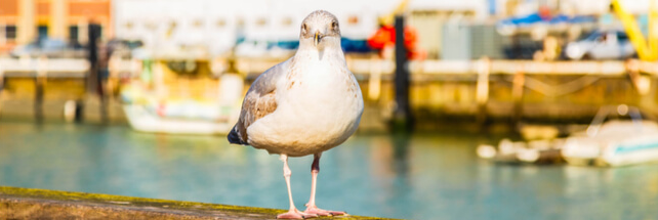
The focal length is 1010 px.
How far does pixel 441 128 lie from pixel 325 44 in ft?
95.6

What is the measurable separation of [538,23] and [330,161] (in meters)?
15.4

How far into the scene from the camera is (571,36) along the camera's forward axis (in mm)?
46726

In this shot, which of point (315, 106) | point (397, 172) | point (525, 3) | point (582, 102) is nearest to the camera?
point (315, 106)

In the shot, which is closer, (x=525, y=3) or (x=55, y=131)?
(x=55, y=131)

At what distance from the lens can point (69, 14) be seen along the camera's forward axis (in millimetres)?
68557

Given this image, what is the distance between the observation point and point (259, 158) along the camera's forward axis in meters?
29.2

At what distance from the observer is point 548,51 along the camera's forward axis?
39.9 m

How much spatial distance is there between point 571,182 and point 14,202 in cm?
1900

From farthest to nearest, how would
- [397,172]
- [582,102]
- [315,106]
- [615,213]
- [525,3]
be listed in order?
[525,3], [582,102], [397,172], [615,213], [315,106]

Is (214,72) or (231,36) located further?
(231,36)

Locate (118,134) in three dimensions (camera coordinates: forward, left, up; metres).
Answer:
(36.03, 7.49, -0.88)

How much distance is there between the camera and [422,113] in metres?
34.7

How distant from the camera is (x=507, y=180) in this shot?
2380 centimetres

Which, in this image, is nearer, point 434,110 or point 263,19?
point 434,110

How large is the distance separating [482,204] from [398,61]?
14.5 m

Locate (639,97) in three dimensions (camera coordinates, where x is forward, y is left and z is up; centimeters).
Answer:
(3165, -969, 38)

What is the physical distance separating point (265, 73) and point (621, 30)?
120 feet

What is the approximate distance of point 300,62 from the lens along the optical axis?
544 centimetres

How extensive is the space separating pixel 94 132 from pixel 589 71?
17.3 metres

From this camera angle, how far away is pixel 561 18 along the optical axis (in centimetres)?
4044

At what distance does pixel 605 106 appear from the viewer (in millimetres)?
32442

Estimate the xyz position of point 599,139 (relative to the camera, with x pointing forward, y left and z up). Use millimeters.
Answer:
(26816, -7150, -787)
